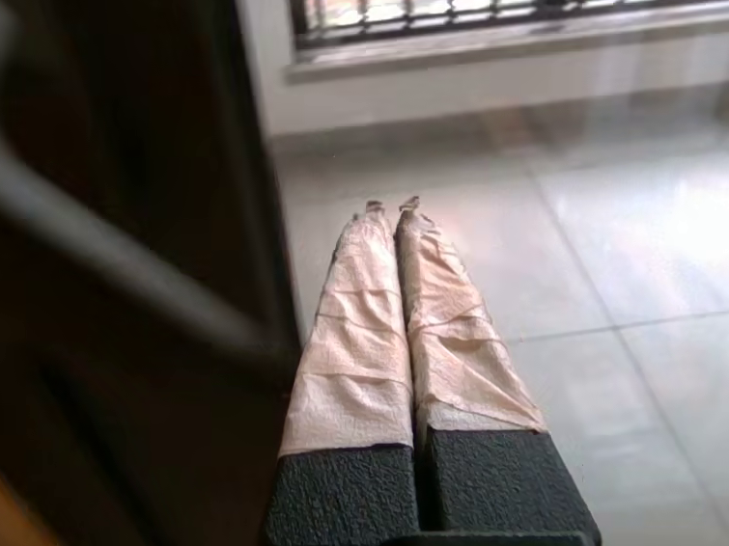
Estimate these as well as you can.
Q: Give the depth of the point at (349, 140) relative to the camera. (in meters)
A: Approx. 1.894 m
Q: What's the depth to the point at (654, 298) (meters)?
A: Approx. 1.520 m
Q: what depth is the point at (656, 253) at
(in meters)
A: Approx. 1.625 m
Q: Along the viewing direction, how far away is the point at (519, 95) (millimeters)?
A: Approx. 1868 mm
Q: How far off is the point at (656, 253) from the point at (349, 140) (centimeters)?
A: Approx. 90.2 cm
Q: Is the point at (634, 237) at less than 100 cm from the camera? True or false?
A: False
